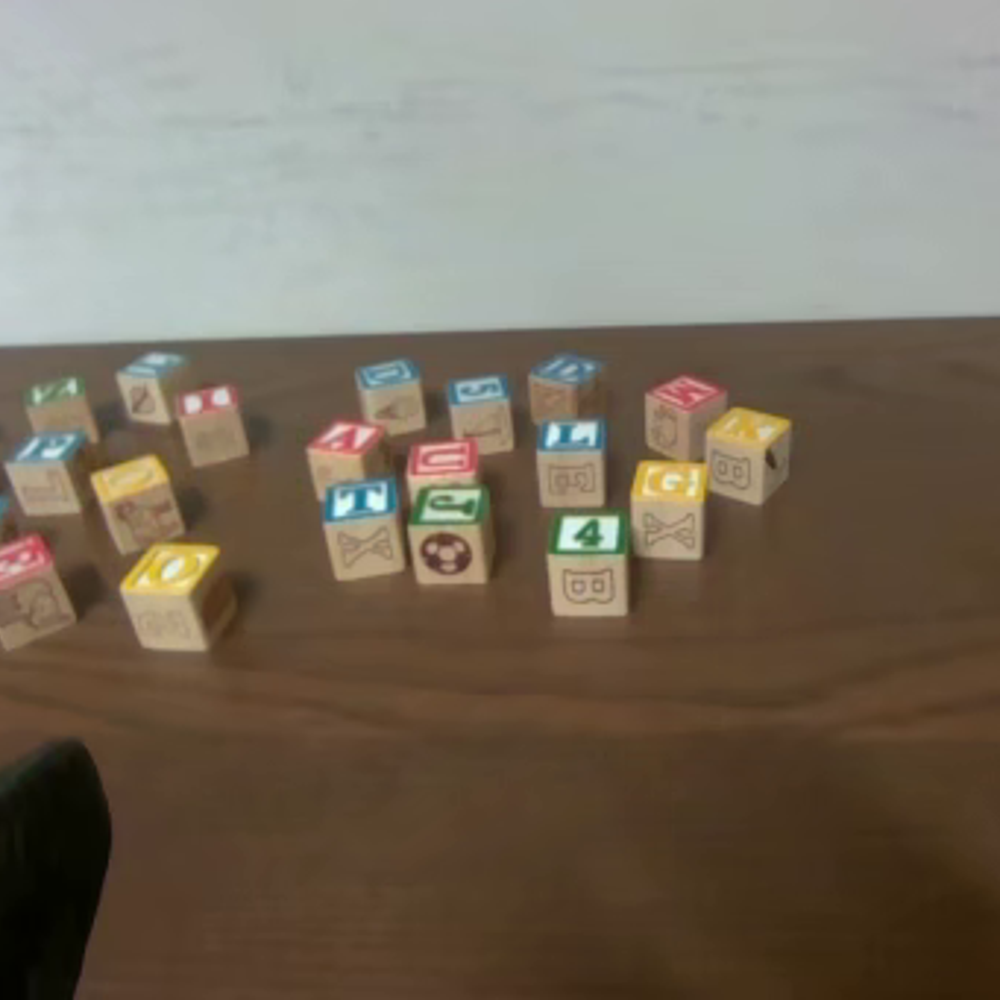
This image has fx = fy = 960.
Measure how far the block at (177, 587) and the cube at (749, 438) are from each other. Measure in centimetres. 24.6 cm
width check, the cube at (749, 438) vs 2 cm: is it wider
(Y/N) Y
What gripper opening do I need for the block at (177, 587)? Measure in centimetres. 4.0 cm
Range to the block at (177, 587)? Measure in centimetres. 35.8 cm
